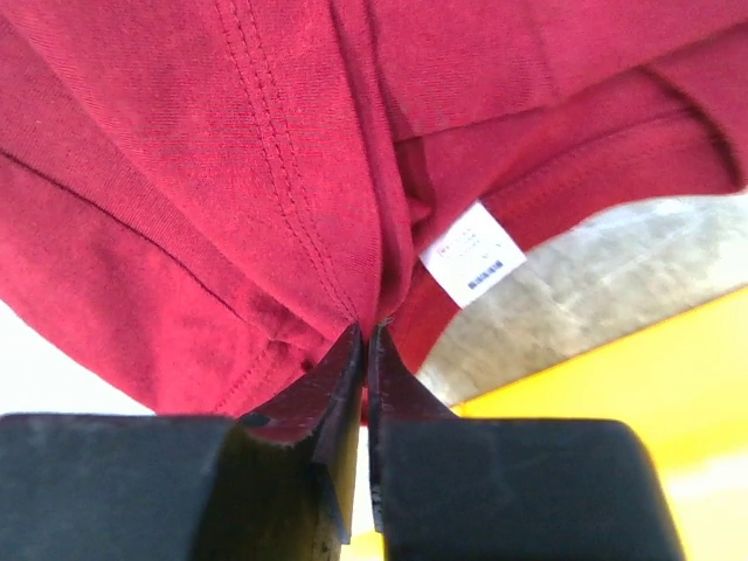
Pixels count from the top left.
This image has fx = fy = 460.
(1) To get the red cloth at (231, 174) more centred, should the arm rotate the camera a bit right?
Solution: no
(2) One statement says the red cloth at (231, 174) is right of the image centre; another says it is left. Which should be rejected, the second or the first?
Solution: the first
